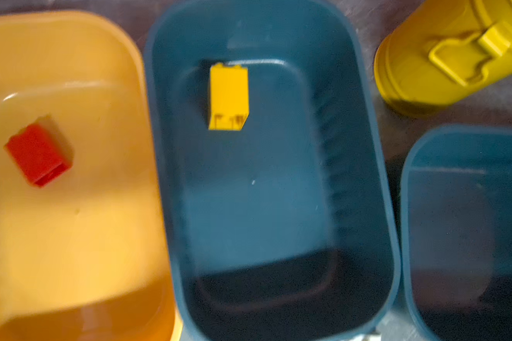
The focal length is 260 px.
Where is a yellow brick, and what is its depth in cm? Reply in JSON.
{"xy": [229, 78], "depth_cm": 22.0}
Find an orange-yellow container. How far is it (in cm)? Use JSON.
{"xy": [35, 273], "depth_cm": 22.3}
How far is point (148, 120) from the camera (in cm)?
17.9
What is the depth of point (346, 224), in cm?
23.6
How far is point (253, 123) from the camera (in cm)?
25.2
